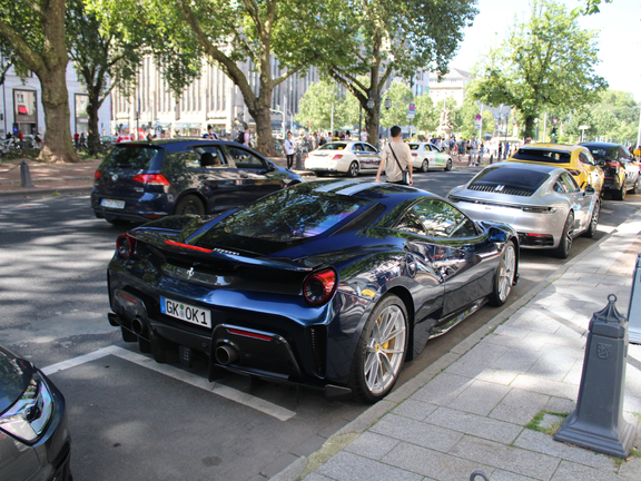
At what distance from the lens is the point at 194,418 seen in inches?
140

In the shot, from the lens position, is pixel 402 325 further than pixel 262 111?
No

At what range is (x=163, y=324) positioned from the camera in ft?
12.2

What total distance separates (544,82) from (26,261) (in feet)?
133

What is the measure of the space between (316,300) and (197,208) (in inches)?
262

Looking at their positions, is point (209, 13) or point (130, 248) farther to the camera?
point (209, 13)

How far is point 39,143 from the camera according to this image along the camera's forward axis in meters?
40.7

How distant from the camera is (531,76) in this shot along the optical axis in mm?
40025

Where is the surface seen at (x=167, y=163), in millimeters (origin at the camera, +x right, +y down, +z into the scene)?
(-2464, -1246, 9116)

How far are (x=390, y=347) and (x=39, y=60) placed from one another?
21.7 meters

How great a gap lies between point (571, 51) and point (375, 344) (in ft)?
138

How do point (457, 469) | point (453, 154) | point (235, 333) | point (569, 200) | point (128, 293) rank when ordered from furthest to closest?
point (453, 154)
point (569, 200)
point (128, 293)
point (235, 333)
point (457, 469)

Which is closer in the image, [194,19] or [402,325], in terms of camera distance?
[402,325]

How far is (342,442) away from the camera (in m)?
3.10

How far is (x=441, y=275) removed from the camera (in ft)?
14.6

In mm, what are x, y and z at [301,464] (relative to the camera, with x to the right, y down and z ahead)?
(-100, 1154, 2894)

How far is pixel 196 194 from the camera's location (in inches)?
374

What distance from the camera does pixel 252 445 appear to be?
325 centimetres

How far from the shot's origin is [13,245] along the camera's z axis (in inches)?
328

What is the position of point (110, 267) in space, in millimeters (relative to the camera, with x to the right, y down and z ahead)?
(-1570, 204, 4246)

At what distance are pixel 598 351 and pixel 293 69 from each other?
97.5 feet

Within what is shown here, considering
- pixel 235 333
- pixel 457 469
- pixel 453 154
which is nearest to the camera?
pixel 457 469

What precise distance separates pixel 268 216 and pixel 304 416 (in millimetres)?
1535
